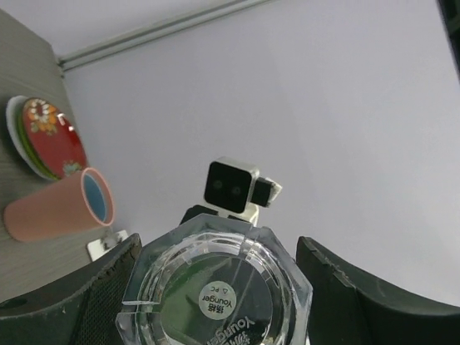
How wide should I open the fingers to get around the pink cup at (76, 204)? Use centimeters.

The pink cup at (76, 204) is roughly 7.1 cm across.

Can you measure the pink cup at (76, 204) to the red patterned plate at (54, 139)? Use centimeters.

The direct distance between the pink cup at (76, 204) and the red patterned plate at (54, 139) works out to 22.4 cm.

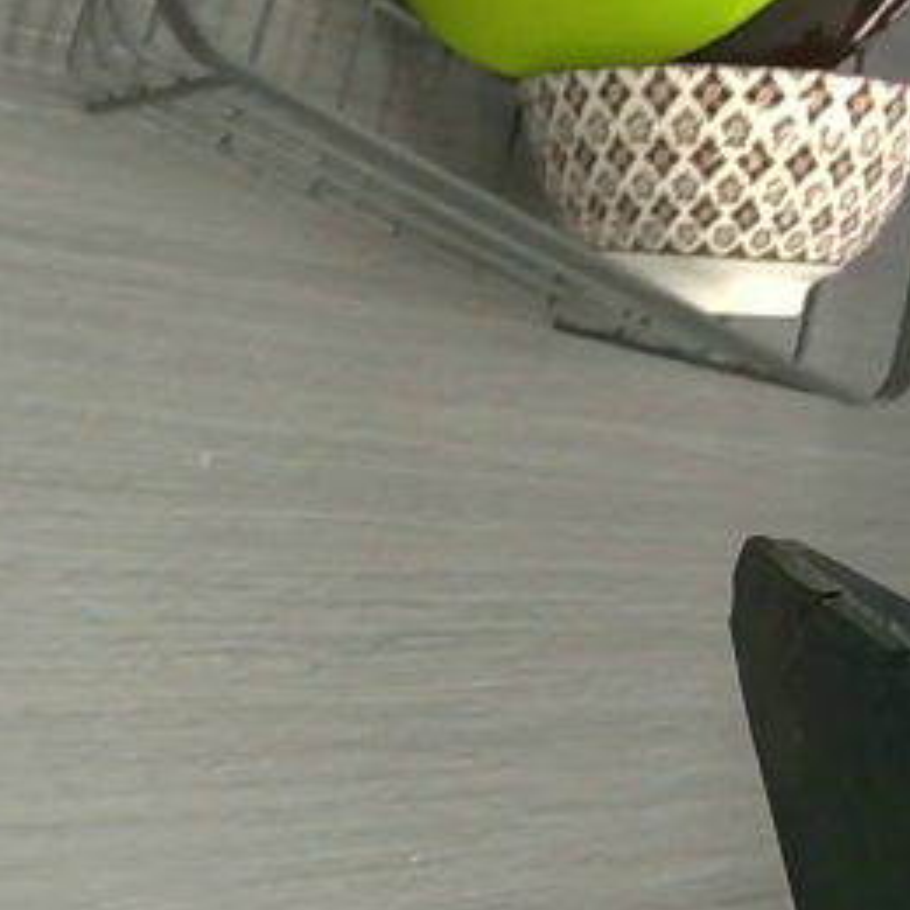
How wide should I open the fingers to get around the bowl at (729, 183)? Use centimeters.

The bowl at (729, 183) is roughly 9.4 cm across.

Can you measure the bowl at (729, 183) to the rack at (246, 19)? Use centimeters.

The direct distance between the bowl at (729, 183) and the rack at (246, 19) works out to 14.9 cm.

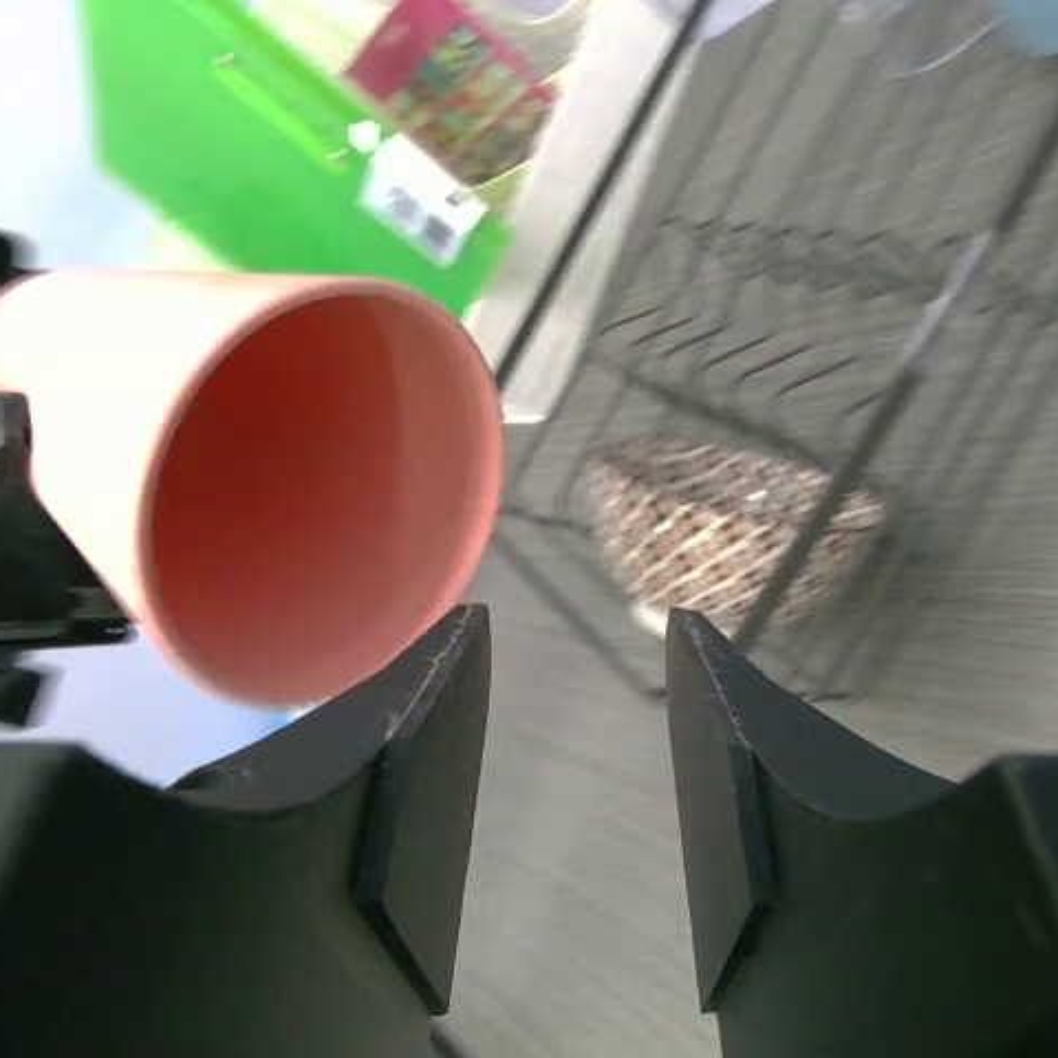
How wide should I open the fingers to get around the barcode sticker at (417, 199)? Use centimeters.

The barcode sticker at (417, 199) is roughly 7.5 cm across.

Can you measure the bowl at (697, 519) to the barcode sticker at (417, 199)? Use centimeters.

The direct distance between the bowl at (697, 519) and the barcode sticker at (417, 199) works out to 35.4 cm.

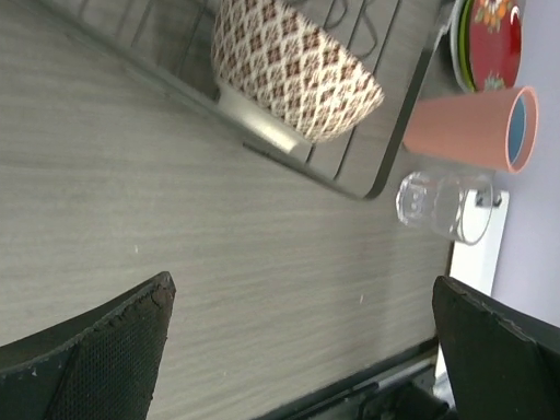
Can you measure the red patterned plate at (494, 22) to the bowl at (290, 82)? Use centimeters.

The direct distance between the red patterned plate at (494, 22) and the bowl at (290, 82) works out to 46.2 cm.

